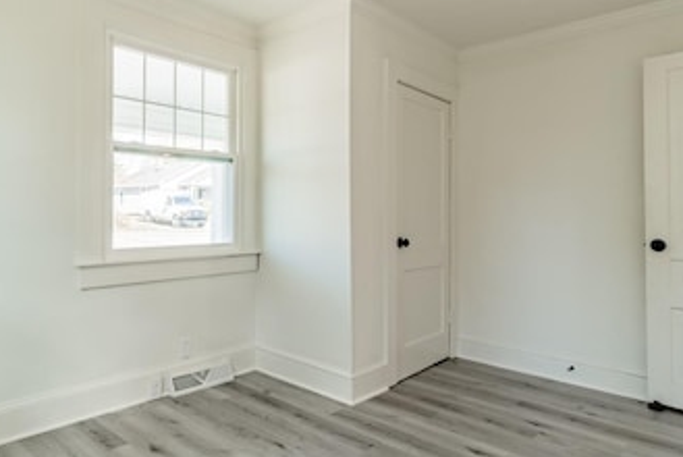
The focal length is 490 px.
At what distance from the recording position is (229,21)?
3.32 metres

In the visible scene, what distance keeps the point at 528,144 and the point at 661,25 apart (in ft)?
3.41

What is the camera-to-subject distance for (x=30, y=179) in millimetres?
2350

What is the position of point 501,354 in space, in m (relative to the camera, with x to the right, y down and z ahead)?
(1.18, 0.95, 4.06)

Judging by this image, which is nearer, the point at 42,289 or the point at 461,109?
the point at 42,289

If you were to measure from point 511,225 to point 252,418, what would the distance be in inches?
95.8

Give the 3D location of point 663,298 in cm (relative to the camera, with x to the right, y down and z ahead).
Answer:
(191, 41, 335)

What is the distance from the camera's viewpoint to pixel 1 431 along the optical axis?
2280 millimetres

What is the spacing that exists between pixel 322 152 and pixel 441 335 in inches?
72.4

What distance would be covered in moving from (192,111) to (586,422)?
3.04 meters

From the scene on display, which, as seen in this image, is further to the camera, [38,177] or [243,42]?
[243,42]

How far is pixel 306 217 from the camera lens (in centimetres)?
334

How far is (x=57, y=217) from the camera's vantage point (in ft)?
8.12

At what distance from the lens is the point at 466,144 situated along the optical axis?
418 centimetres

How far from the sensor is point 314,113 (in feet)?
10.7

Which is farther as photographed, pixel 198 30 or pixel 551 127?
pixel 551 127

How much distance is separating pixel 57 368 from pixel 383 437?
5.88 ft

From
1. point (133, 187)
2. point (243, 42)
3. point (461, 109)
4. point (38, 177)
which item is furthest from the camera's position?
point (461, 109)

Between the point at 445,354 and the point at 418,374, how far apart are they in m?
0.50

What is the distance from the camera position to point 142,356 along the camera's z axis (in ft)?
9.56

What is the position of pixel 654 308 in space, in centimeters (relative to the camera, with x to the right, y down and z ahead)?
(188, 48, 337)

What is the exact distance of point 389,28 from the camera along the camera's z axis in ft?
11.2

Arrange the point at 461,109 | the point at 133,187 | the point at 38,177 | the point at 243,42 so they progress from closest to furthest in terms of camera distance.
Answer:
the point at 38,177 → the point at 133,187 → the point at 243,42 → the point at 461,109
